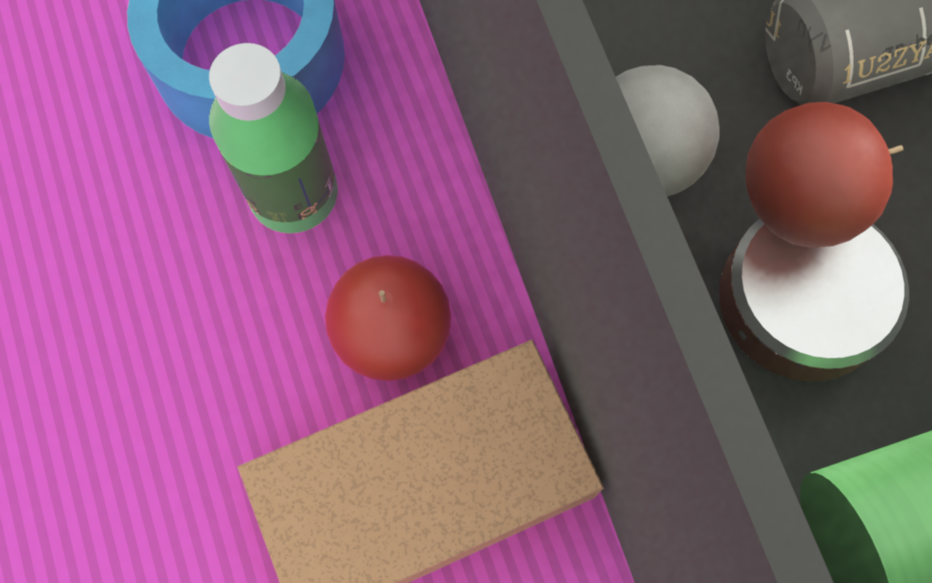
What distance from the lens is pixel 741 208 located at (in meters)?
0.529

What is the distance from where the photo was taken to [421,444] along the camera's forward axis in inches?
17.96

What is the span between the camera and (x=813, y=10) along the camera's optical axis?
0.495 m

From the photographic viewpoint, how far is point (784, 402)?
49.6 centimetres

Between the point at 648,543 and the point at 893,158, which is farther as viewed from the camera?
the point at 893,158

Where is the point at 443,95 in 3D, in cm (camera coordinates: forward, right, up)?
(55.5, -1.2, 10.9)

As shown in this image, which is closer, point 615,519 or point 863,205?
point 863,205

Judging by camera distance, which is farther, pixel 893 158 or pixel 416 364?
pixel 893 158

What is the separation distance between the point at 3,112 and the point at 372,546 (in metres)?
0.321

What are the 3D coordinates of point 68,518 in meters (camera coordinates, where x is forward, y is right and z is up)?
(0.483, -0.192, -0.109)

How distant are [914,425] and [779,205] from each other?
0.461ft

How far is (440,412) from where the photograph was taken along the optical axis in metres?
0.461

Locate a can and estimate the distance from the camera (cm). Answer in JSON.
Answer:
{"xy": [812, 302], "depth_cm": 47.6}

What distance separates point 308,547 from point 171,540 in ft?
0.265

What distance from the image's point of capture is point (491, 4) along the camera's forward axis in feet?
1.267

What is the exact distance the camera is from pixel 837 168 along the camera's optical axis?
1.404ft

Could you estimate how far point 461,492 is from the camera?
17.69 inches

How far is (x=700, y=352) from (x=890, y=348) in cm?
26.9
